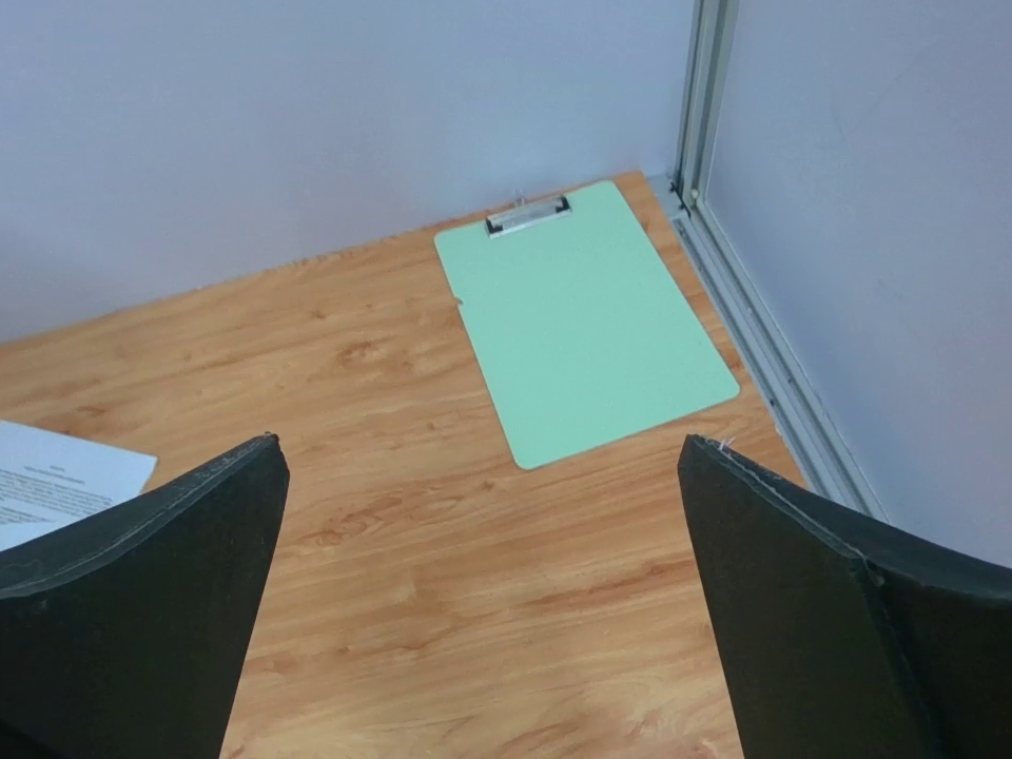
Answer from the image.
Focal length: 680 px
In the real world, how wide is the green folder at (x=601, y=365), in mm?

219 mm

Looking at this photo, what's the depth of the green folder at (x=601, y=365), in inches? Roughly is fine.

26 in

